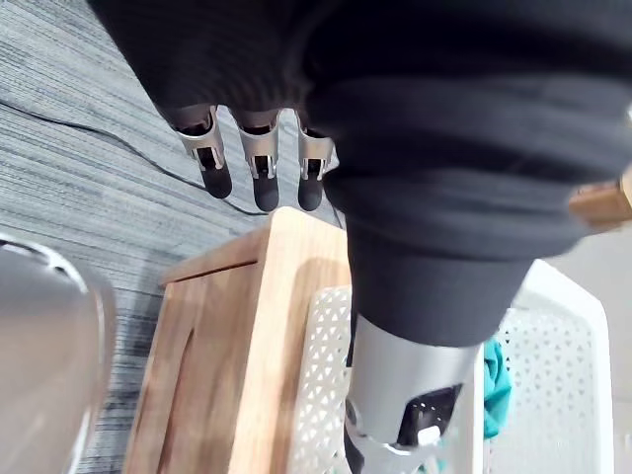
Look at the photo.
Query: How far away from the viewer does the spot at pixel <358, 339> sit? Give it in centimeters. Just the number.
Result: 8.1
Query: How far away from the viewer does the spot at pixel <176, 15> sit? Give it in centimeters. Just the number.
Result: 5.8
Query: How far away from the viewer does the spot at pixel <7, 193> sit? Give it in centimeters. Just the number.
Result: 42.7
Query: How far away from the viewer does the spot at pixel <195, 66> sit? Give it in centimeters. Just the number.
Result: 7.3
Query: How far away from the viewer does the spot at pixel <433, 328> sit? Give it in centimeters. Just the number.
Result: 6.9
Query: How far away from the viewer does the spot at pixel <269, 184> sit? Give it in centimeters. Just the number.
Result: 17.0
